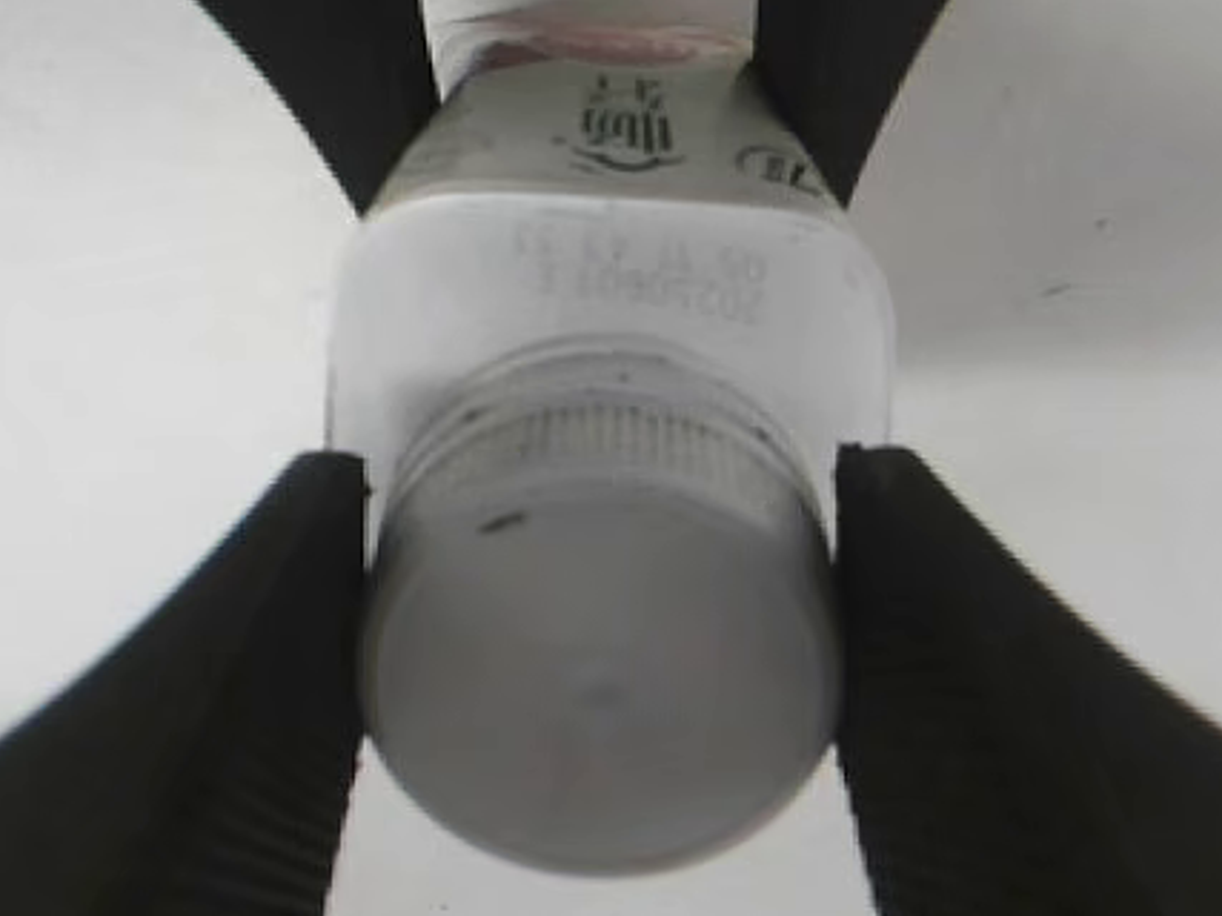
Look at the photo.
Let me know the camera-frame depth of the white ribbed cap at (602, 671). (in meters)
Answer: about 0.11 m
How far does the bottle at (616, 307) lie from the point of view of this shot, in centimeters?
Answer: about 12 cm
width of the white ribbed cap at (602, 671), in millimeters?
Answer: about 35 mm
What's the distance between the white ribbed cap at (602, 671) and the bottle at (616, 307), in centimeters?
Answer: about 3 cm
